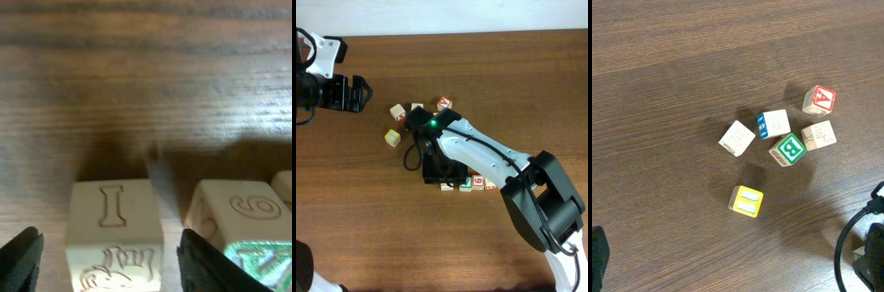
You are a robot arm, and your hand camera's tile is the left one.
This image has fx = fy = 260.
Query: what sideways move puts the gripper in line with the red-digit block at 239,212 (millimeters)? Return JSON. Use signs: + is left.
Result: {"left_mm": -45}
